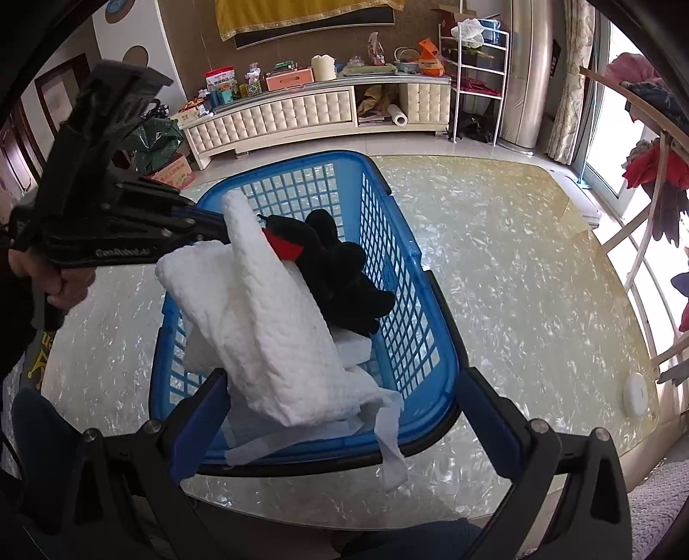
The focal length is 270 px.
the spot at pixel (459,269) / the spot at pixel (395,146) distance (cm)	133.0
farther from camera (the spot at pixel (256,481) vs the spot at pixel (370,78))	spot at pixel (370,78)
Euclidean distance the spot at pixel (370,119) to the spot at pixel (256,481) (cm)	173.9
